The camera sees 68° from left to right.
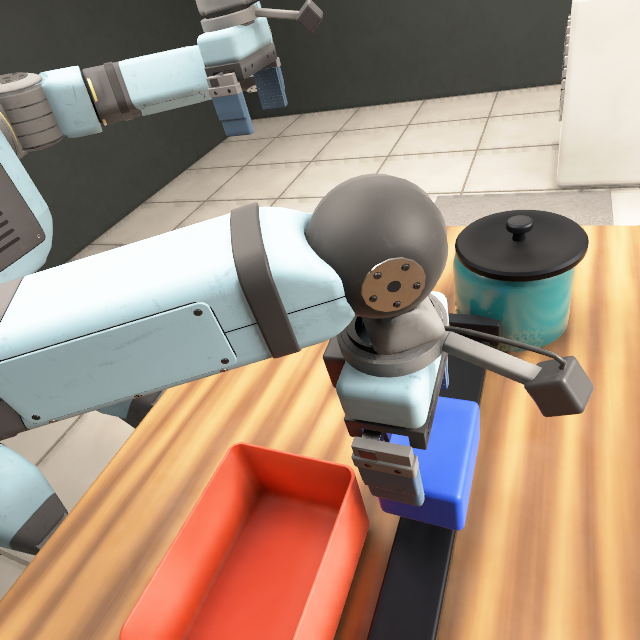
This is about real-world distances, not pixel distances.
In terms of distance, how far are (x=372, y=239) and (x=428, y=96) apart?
4.449 metres

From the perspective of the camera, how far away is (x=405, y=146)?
135.25 inches

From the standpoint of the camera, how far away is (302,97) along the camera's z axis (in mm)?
4561

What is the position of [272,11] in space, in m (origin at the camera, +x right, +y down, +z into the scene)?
(-0.056, -0.364, 0.564)

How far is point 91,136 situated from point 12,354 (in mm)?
3563

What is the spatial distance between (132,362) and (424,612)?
0.299m

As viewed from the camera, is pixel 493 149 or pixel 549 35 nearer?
pixel 493 149

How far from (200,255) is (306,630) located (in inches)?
10.81

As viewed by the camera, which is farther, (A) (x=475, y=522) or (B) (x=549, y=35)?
(B) (x=549, y=35)

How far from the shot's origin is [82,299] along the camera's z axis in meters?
0.230

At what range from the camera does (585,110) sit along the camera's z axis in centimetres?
223.3

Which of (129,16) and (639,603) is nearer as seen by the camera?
(639,603)

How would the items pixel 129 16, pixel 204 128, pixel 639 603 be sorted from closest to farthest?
pixel 639 603, pixel 129 16, pixel 204 128

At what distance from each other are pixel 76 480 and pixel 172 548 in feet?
5.035

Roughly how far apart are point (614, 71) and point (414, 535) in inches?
95.91

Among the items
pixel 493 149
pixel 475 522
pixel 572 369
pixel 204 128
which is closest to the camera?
pixel 572 369

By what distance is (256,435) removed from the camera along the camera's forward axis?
1.899 ft

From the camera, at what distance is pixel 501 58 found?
3759 mm

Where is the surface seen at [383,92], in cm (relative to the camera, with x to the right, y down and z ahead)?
(56.6, -202.9, 425.6)

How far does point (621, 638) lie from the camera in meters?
0.353

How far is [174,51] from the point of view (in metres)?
0.864

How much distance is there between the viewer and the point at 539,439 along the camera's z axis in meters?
0.492

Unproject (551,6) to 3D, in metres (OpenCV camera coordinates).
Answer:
(1.668, -2.259, 3.439)
